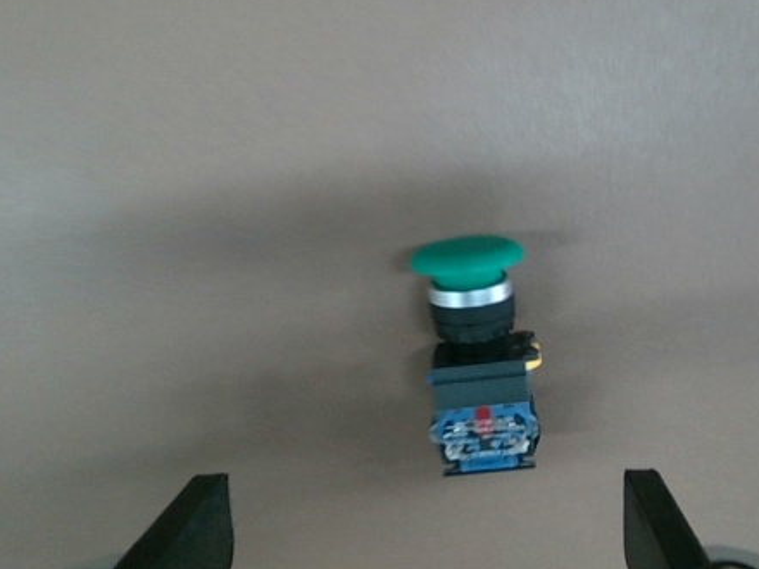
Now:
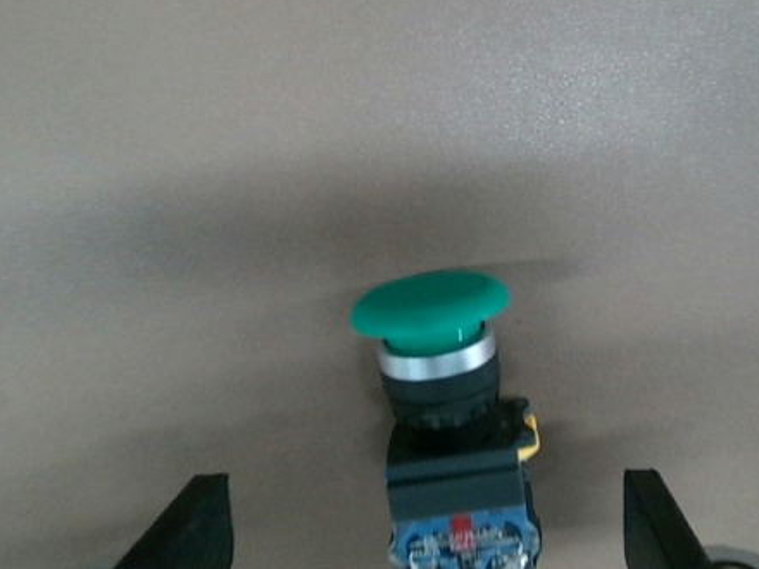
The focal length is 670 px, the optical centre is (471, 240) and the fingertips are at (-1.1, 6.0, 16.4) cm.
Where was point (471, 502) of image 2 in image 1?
[491, 398]
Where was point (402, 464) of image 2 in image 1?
[442, 368]
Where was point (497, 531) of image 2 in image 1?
[508, 420]
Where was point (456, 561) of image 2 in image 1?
[478, 441]
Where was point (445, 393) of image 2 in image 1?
[475, 318]
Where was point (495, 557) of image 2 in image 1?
[506, 439]
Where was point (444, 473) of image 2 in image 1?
[472, 376]
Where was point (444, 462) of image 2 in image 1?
[472, 368]
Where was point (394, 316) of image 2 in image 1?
[442, 261]
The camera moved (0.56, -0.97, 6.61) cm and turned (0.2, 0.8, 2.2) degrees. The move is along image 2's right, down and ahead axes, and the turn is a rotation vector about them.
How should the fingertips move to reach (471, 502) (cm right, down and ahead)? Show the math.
Match in image 1: (491, 398)
Lens distortion: small
Corrected for the turn = (491, 398) rotated by (-0.2, -0.8, -2.2) degrees = (488, 400)
Parallax in y = 400 - 502 = -102 px
Pixels from centre = 400 - 240 = 160 px
Depth = (focal length * move down - pixels from centre * move ahead) / parallax = (670 * (-0.97) - 160 * 6.61) / (-102) = (-649.9 - 1057.6) / (-102) = -1707.5 / (-102) = 16.7 cm
Right of the camera = (x - centre x) * depth / focal length = (471 - 471) * 16.7 / 670 = 0.0 cm
Down from the camera = (y - centre y) * depth / focal length = (502 - 240) * 16.7 / 670 = 6.5 cm
Offset = (right, down, depth) - fingertips = (0.0, 6.5, 16.7) - (-1.1, 6.0, 16.4) = (1.1, 0.5, 0.3) cm
Between the fingers? yes
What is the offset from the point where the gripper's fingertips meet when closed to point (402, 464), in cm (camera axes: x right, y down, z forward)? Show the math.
Match in image 1: (442, 368)
Lens distortion: small
Corrected for the turn = (442, 368) rotated by (-0.2, -0.8, -2.2) degrees = (438, 372)
Parallax in y = 372 - 464 = -92 px
Pixels from centre = 372 - 240 = 132 px
Depth = (focal length * move down - pixels from centre * move ahead) / parallax = (670 * (-0.97) - 132 * 6.61) / (-92) = (-649.9 - 872.52) / (-92) = -1522.42 / (-92) = 16.5 cm
Right of the camera = (x - centre x) * depth / focal length = (402 - 471) * 16.5 / 670 = -1.7 cm
Down from the camera = (y - centre y) * depth / focal length = (464 - 240) * 16.5 / 670 = 5.5 cm
Offset = (right, down, depth) - fingertips = (-1.7, 5.5, 16.5) - (-1.1, 6.0, 16.4) = (-0.6, -0.5, 0.1) cm
Between the fingers? yes
